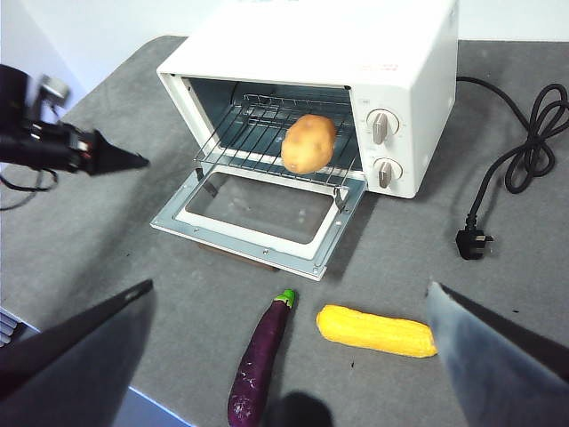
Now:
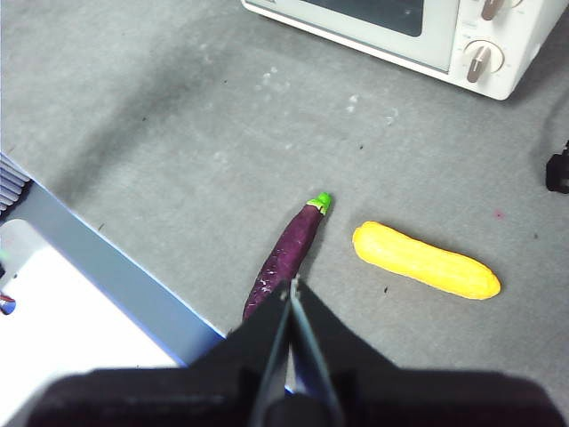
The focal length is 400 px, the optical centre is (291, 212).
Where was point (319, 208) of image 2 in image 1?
[285, 302]
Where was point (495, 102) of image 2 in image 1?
[409, 200]
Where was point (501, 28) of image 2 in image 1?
[392, 148]
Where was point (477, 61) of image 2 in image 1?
[382, 172]
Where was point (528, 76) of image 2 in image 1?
[430, 178]
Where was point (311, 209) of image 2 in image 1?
[278, 303]
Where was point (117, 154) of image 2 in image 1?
[104, 288]
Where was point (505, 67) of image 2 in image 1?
[404, 174]
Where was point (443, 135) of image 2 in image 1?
[376, 230]
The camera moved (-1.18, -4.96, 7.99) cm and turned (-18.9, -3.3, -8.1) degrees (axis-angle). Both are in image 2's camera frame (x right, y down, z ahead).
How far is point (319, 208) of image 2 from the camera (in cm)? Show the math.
Same point in image 1: (285, 302)
Lens distortion: small
Without the rotation = (285, 302) rotated by (18.9, 3.3, 8.1) degrees = (305, 169)
Disparity in y = 169 - 208 = -39 px
Pixels from centre = 169 - 212 = -43 px
Depth = (focal length × move down - pixels from centre × move ahead) / disparity = (400 × (-4.96) - (-43) × 7.99) / (-39) = (-1984 - (-343.57)) / (-39) = -1640.43 / (-39) = 42.1 cm
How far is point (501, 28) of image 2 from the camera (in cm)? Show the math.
Same point in image 1: (392, 148)
Lens distortion: small
Without the rotation = (392, 148) rotated by (18.9, 3.3, 8.1) degrees = (449, 17)
Disparity in x = 449 - 501 = -52 px
Pixels from centre = 449 - 291 = 158 px
Depth = (focal length × move right - pixels from centre × move ahead) / disparity = (400 × (-1.18) - 158 × 7.99) / (-52) = (-472 - 1262.42) / (-52) = -1734.42 / (-52) = 33.4 cm
